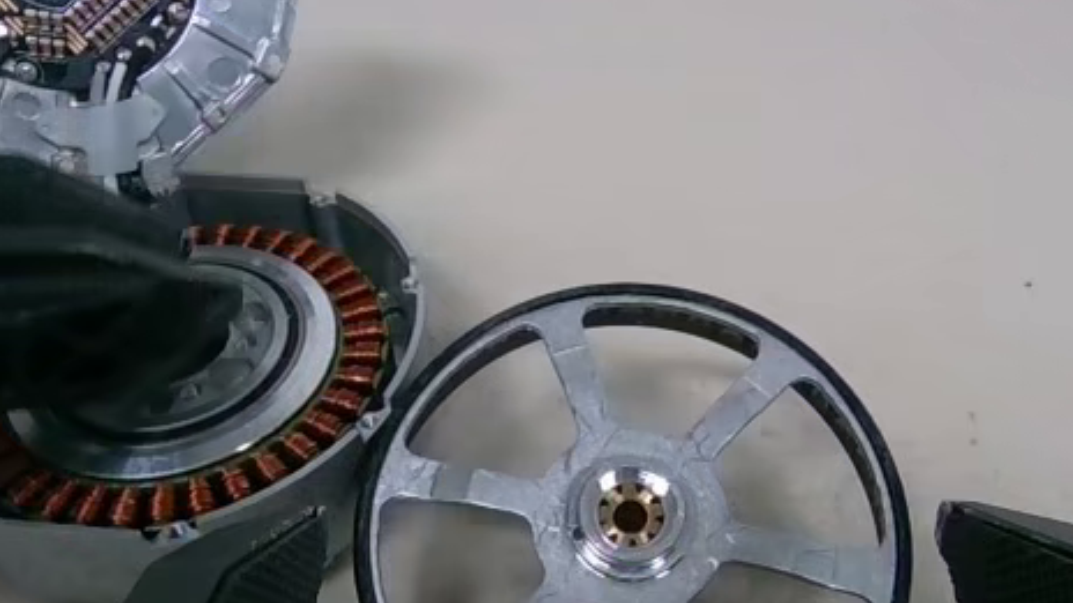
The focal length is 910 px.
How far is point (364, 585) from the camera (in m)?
0.135
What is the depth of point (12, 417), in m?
0.156
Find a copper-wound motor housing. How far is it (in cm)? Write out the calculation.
Pixel: (72, 500)
Opposite edges: (16, 579), (400, 249)
Span in the image = sqrt((400 - 16)^2 + (579 - 249)^2) = 506 px
Real span: about 9.0 cm
Depth = focal length * real span / span in the image = 910 * 9.0 / 506 = 16.2 cm
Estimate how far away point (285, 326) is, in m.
0.167
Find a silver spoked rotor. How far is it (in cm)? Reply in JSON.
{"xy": [627, 514], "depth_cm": 13.9}
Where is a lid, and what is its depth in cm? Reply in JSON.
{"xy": [84, 26], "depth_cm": 17.5}
